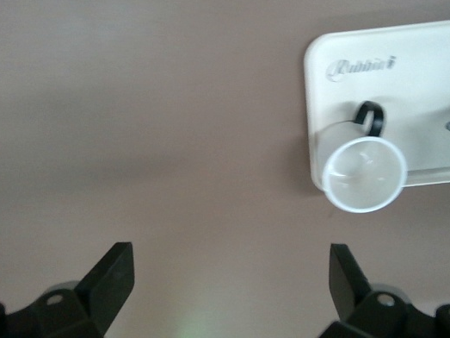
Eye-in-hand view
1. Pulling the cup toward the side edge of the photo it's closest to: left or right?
right
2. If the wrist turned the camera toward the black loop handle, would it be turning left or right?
right
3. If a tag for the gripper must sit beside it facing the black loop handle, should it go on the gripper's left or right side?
right
